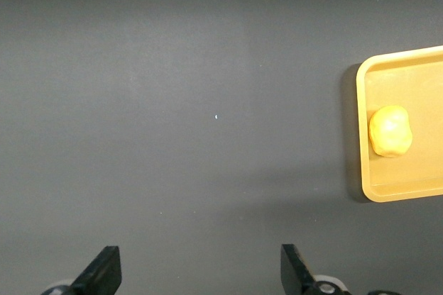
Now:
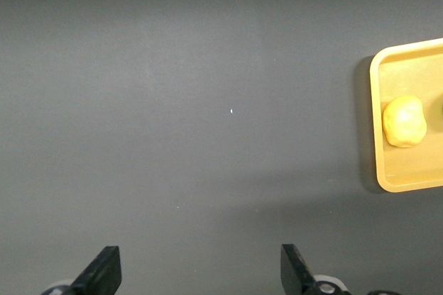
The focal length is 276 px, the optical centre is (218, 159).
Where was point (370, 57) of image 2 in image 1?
[358, 64]
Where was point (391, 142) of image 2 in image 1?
[377, 152]
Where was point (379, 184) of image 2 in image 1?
[364, 193]
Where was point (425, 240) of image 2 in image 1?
[409, 249]
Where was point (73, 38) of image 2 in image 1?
[55, 39]
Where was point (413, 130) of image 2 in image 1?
[398, 141]
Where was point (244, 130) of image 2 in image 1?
[229, 137]
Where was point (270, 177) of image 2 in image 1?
[254, 184]
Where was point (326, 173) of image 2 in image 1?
[312, 181]
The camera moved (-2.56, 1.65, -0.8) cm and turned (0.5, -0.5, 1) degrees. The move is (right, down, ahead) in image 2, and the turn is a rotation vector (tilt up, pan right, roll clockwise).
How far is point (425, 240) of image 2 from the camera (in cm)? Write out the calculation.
Same point in image 1: (409, 249)
Lens distortion: small
With the camera's turn undone = (409, 249) rotated by (-0.5, 0.5, -1) degrees = (415, 249)
Disparity in x = 415 − 425 = -10 px
Pixels from centre = 415 − 218 = 197 px
Depth = (focal length × move right − pixels from centre × move ahead) / disparity = (276 × (-2.56) − 197 × (-0.8)) / (-10) = (-706.56 − (-157.6)) / (-10) = -548.96 / (-10) = 54.9 cm
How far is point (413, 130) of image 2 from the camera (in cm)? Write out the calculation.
Same point in image 1: (398, 141)
Lens distortion: small
With the camera's turn undone = (398, 141) rotated by (-0.5, 0.5, -1) degrees = (401, 140)
Disparity in x = 401 − 413 = -12 px
Pixels from centre = 401 − 218 = 183 px
Depth = (focal length × move right − pixels from centre × move ahead) / disparity = (276 × (-2.56) − 183 × (-0.8)) / (-12) = (-706.56 − (-146.4)) / (-12) = -560.16 / (-12) = 46.7 cm
